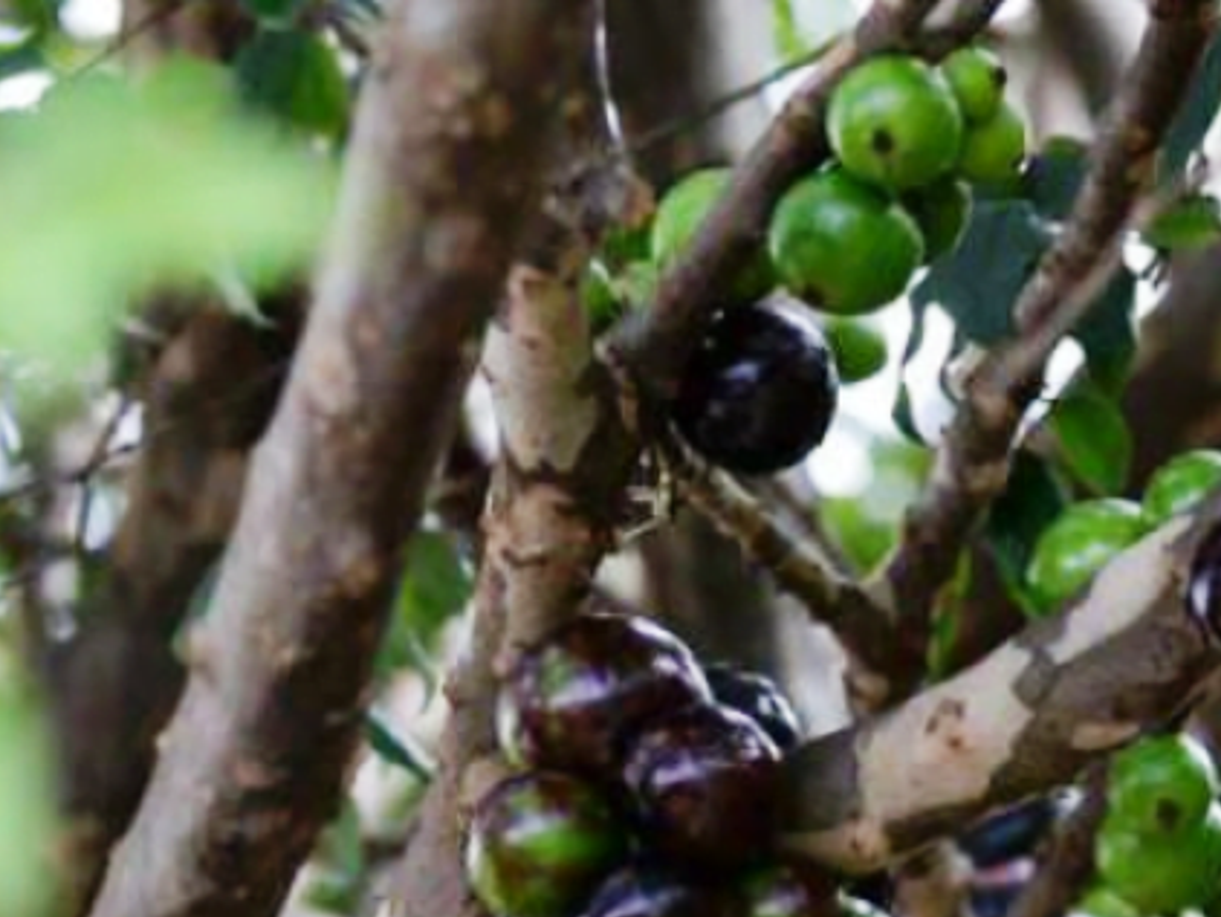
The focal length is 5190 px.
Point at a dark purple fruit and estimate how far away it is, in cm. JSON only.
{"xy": [594, 692], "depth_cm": 61.3}
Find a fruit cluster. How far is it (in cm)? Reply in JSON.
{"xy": [658, 869], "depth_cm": 61.8}
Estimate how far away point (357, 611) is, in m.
0.572
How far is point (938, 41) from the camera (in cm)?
64.2
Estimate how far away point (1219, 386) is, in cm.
101.3
